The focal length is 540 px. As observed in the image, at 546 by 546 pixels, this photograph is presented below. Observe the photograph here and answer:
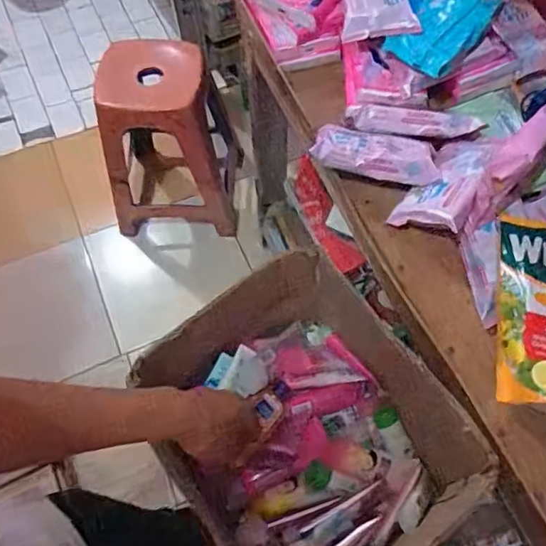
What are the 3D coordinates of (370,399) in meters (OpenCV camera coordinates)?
(0.160, 0.204, 0.879)

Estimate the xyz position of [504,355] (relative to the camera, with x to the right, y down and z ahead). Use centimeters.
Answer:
(26.3, 9.3, 59.4)

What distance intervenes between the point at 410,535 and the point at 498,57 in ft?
2.32

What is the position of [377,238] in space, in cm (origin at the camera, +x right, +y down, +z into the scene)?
(14.0, -4.6, 70.3)

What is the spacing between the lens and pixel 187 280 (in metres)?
1.63

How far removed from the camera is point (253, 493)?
0.80 m

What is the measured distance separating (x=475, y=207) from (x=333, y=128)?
213mm

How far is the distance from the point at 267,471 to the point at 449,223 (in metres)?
0.43

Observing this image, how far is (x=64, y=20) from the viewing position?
199.2 centimetres

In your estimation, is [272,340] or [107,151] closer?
[272,340]

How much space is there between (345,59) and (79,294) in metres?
1.16

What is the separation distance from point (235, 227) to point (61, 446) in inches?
43.69

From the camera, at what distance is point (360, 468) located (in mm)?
779

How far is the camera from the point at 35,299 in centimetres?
163.5

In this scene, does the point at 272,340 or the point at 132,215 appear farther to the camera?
the point at 132,215

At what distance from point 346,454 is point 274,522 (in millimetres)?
132

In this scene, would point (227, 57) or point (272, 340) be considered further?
point (227, 57)

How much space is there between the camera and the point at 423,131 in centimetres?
69.6

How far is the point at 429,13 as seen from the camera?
76.1 cm

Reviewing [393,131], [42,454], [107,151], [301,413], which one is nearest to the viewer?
[42,454]

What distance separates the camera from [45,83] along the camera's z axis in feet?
6.10

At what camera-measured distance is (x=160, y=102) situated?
1270mm

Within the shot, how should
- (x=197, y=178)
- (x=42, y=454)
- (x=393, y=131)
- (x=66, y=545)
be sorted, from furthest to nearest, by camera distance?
(x=197, y=178), (x=393, y=131), (x=66, y=545), (x=42, y=454)
